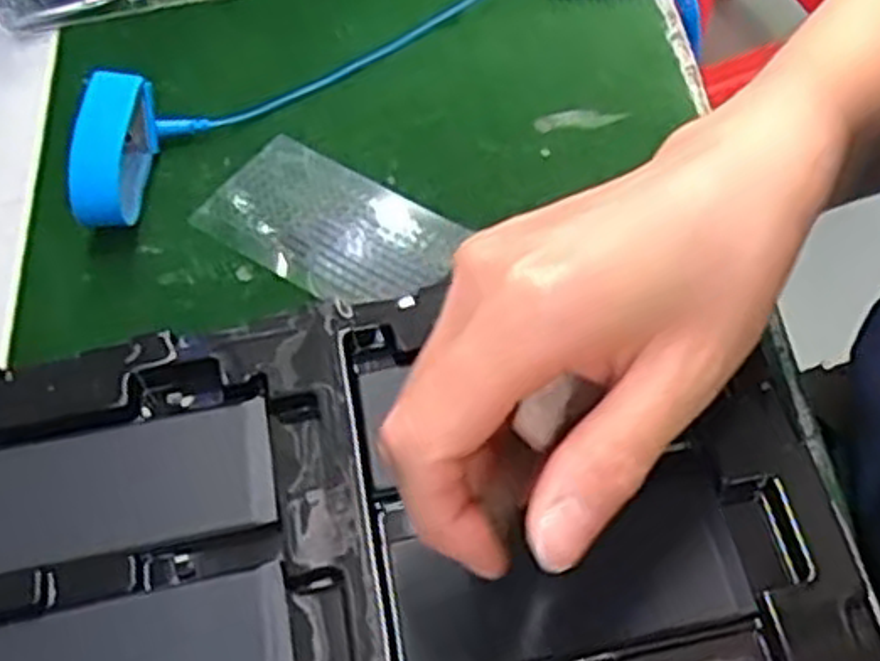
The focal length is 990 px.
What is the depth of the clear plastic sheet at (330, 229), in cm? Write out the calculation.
Edge pixels: (230, 176), (438, 283)
Actual span ≈ 9.8 cm
Span in the image = √((438 − 230)² + (283 − 176)²) = 234 px
Distance from the camera = focal length × actual span ÷ span in the image = 990 × 9.8 ÷ 234 = 41.5 cm
